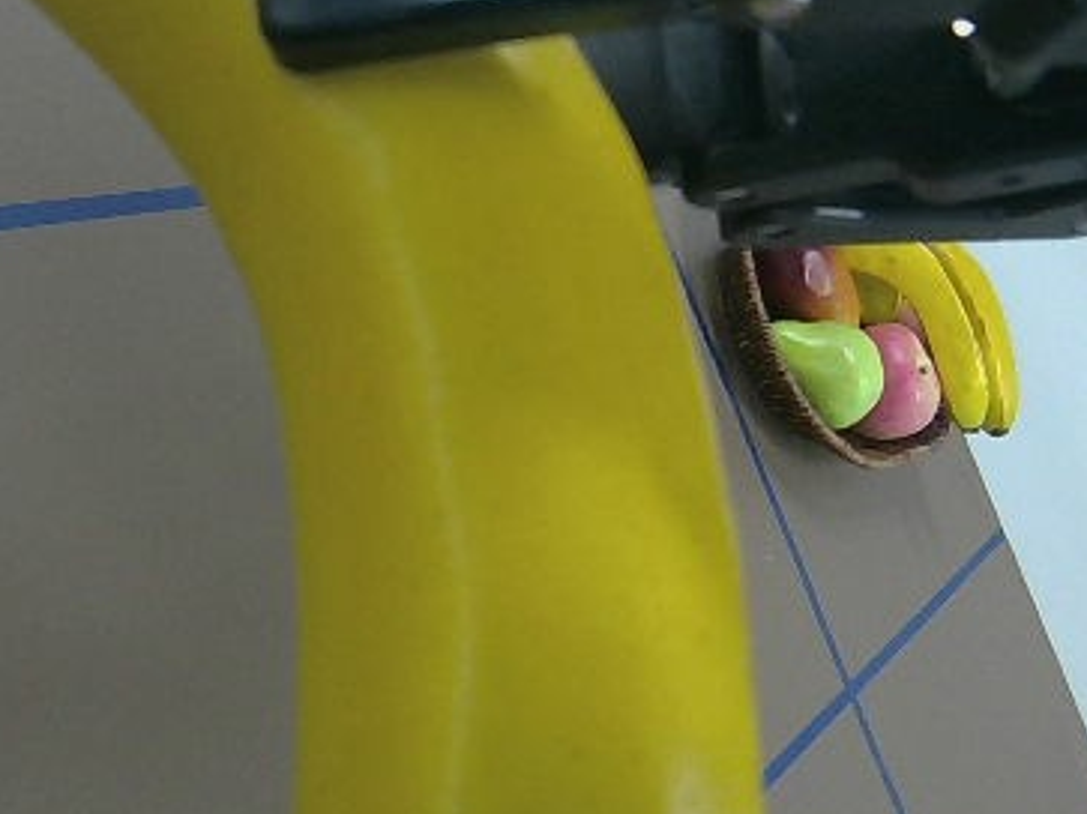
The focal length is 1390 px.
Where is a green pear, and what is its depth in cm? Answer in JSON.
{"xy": [833, 357], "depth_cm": 94.6}
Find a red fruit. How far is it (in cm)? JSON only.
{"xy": [914, 393], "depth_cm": 98.0}
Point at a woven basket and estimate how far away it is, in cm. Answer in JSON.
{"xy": [747, 318], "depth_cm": 94.9}
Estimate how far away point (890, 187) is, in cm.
18.3
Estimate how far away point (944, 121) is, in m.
0.165
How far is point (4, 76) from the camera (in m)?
0.568
